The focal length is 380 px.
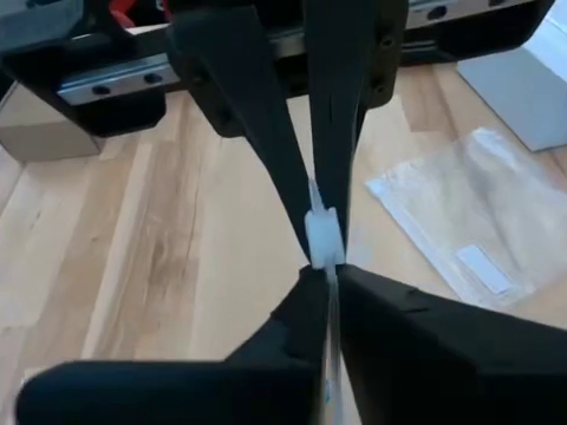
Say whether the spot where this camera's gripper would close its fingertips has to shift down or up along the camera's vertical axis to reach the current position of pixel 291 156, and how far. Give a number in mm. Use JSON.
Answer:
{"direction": "up", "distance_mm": 35}

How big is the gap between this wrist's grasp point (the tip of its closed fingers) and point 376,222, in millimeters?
250

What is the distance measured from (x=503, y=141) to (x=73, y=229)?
0.44m

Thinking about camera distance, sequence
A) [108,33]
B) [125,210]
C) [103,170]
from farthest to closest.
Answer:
[103,170]
[125,210]
[108,33]

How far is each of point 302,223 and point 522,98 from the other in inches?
14.63

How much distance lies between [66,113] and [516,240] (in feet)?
1.11

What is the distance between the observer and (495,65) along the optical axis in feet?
1.31

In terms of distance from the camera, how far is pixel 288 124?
0.364 feet

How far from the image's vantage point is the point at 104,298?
12.98 inches

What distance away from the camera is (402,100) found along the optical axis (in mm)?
450

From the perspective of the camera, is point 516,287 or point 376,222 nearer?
point 516,287

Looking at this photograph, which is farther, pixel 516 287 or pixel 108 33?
pixel 516 287

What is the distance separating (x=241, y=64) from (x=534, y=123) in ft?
1.20

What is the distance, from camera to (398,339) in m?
0.07

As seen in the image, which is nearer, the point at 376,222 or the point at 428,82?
the point at 376,222

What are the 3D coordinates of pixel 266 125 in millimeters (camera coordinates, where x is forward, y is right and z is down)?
(112, -5, -25)

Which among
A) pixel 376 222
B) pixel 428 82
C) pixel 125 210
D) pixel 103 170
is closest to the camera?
pixel 376 222

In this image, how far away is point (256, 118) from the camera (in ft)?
0.37

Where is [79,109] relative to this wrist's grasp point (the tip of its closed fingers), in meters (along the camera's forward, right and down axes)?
(0.045, -0.094, -0.061)

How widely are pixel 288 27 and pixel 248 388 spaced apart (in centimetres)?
11.8

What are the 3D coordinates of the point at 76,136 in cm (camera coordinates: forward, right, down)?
(42.1, -22.7, -8.3)

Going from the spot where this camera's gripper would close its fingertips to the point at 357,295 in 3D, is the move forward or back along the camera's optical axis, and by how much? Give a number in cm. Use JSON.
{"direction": "back", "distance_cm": 2.4}

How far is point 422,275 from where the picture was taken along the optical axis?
0.31 m

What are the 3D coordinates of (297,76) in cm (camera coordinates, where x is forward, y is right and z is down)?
(13.6, 0.5, -4.8)

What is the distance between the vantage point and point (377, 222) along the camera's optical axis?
0.35 m

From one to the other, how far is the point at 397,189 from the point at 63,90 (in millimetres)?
298

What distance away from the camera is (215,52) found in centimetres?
10.9
